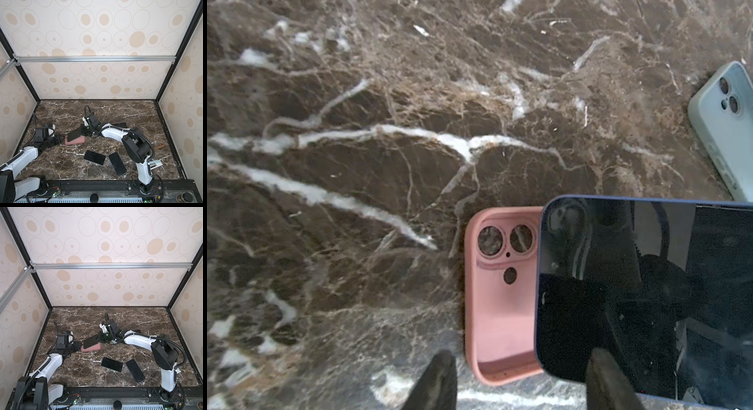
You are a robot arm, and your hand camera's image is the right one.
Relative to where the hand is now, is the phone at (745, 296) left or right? Right
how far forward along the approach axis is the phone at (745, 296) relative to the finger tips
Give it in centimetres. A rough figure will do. 3 cm
